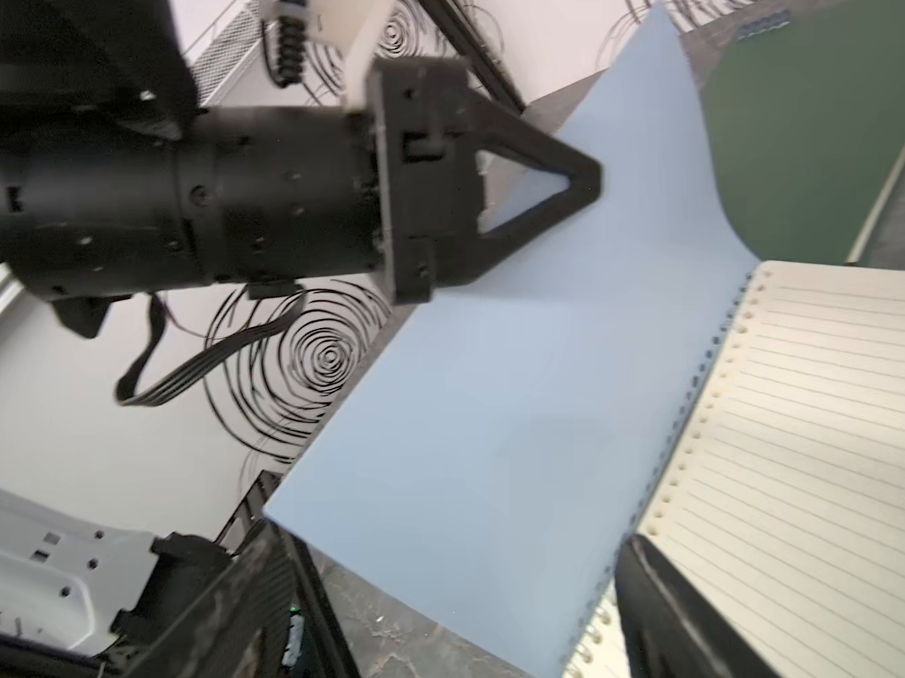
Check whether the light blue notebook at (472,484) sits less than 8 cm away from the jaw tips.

no

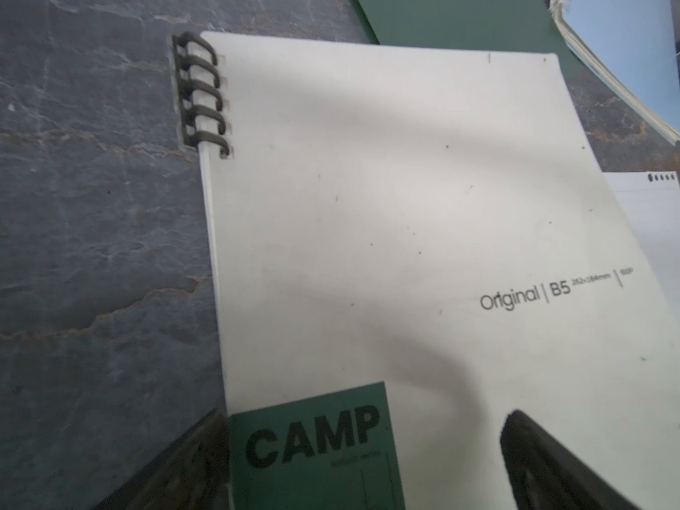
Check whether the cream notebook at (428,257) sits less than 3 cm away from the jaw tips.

no

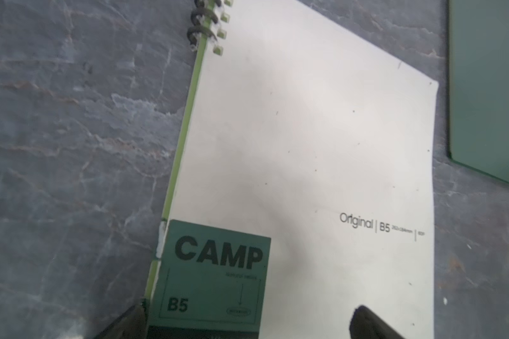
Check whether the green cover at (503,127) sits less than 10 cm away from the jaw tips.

no

